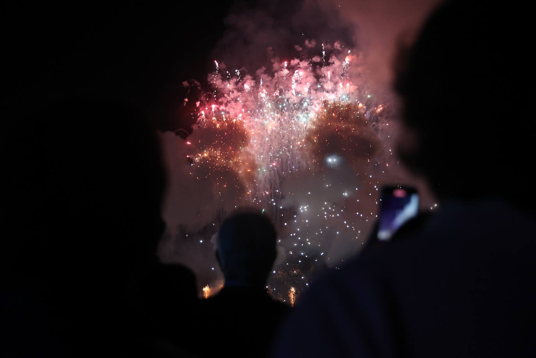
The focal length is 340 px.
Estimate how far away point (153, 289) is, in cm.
72.2
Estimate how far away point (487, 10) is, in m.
0.502
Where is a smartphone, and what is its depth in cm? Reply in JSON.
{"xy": [396, 209], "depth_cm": 71.3}
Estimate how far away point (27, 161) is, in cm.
50.7
